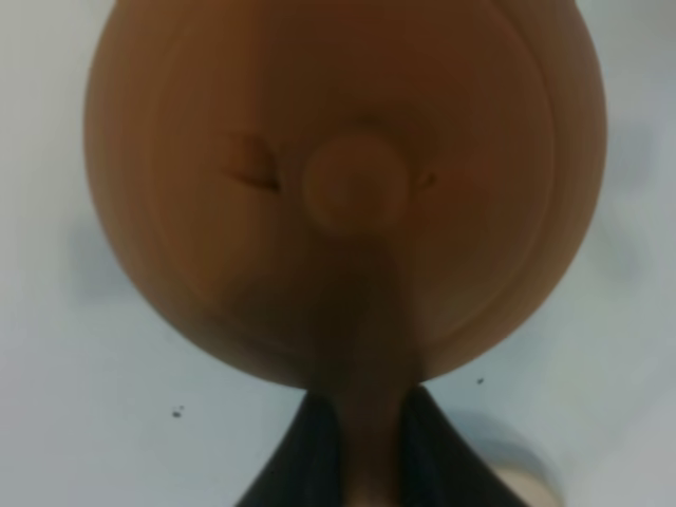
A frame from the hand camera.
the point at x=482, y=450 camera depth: 25.0 cm
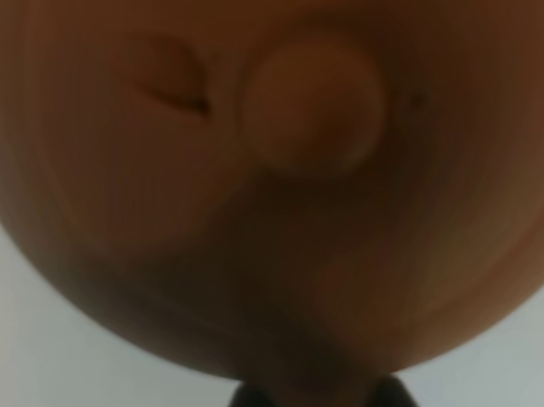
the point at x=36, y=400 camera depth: 17.8 cm
